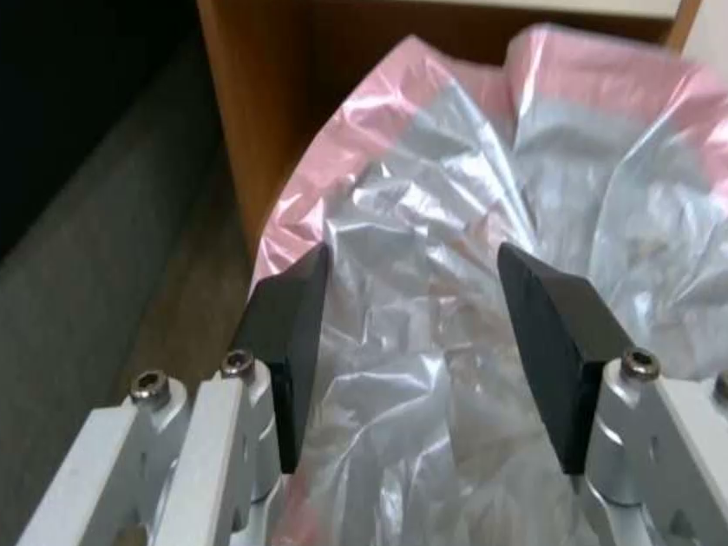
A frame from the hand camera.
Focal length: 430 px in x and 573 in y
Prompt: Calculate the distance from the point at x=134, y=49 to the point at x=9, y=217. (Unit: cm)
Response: 17.5

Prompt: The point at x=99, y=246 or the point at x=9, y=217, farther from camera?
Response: point at x=99, y=246

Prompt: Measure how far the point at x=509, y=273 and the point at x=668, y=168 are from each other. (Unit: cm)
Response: 7.3

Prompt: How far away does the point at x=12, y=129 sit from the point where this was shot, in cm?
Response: 28.3

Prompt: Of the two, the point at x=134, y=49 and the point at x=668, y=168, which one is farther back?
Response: point at x=134, y=49

